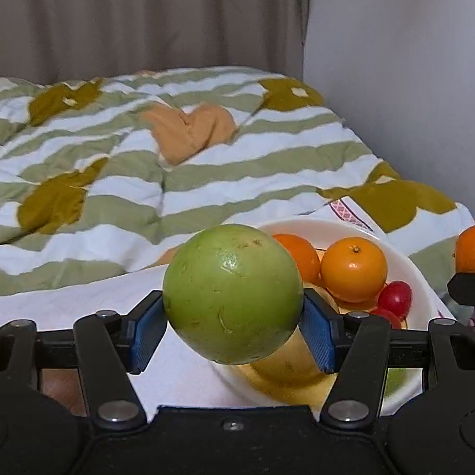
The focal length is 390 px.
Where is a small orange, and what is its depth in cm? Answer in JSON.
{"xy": [353, 266], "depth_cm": 30.7}
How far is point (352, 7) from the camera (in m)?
1.00
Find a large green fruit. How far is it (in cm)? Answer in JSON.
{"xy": [232, 285], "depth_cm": 12.1}
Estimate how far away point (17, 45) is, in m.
1.07
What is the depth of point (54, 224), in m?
0.64
